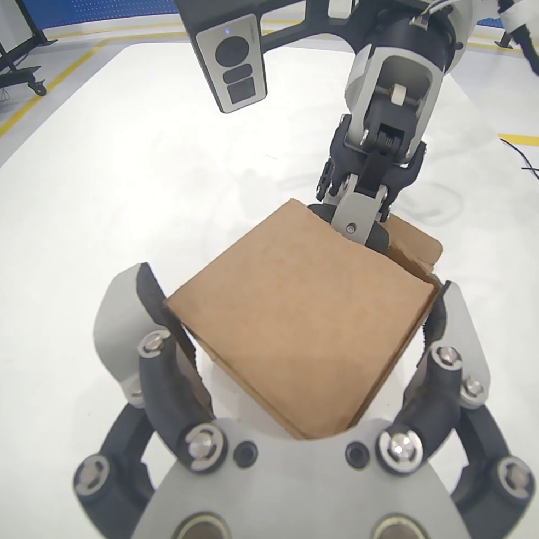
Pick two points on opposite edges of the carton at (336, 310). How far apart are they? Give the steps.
Physical span ≈ 8.4 cm
Edge pixels: (252, 229), (394, 367)
Span in pixels = √((394 − 252)² + (367 − 229)²) = 198 px
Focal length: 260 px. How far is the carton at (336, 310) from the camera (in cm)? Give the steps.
Distance = focal length × physical span ÷ span in pixels = 260 × 8.4 ÷ 198 = 11.0 cm
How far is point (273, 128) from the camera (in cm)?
31.3
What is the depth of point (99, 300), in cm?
18.3
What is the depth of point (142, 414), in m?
0.077
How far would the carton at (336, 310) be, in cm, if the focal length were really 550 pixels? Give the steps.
Distance = focal length × physical span ÷ span in pixels = 550 × 8.4 ÷ 198 = 23.3 cm
